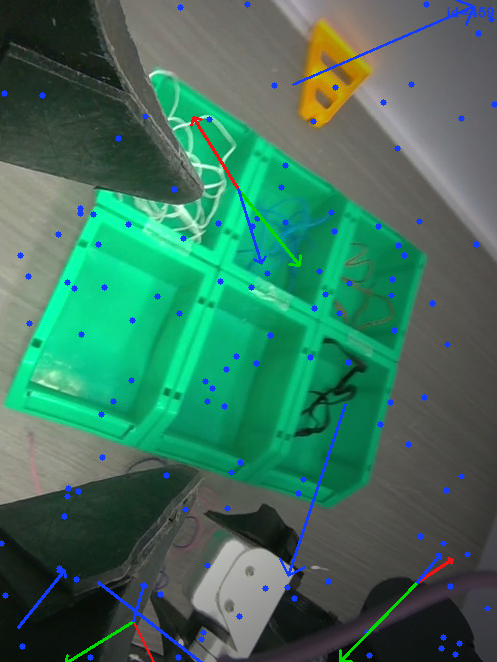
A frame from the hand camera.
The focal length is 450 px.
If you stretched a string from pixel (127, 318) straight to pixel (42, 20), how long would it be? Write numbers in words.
Sixteen inches.
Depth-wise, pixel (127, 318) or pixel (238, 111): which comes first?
Pixel (127, 318).
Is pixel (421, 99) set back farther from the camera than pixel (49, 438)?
Yes.
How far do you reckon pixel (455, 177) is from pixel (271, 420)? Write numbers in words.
Twenty inches.
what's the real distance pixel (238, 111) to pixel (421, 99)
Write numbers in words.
Ten inches.
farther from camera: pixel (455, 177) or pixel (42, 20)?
Pixel (455, 177).
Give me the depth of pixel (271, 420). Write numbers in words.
Eighteen inches.
